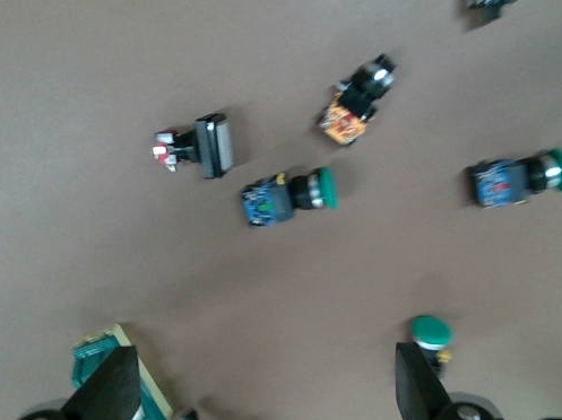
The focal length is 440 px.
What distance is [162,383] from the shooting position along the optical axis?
18.68 inches

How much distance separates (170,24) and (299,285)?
26.1cm

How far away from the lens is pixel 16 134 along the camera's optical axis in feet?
1.267

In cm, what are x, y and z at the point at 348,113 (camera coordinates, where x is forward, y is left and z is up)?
(34.5, -5.4, 7.7)

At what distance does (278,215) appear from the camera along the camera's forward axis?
14.72 inches

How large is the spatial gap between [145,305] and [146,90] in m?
0.209

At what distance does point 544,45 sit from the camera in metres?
0.348

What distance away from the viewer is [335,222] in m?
0.407

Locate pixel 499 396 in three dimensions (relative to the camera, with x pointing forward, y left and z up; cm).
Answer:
(47.3, -23.8, -20.4)

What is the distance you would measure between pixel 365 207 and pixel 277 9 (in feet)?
0.612

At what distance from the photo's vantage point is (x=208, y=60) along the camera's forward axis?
14.17 inches

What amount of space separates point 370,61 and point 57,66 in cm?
26.0

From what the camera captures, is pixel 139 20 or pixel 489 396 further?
pixel 489 396

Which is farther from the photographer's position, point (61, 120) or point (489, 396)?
point (489, 396)

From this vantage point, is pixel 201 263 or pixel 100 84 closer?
pixel 100 84

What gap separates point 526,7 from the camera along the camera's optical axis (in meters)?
0.338

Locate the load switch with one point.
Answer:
[97,358]

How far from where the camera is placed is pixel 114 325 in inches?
17.66
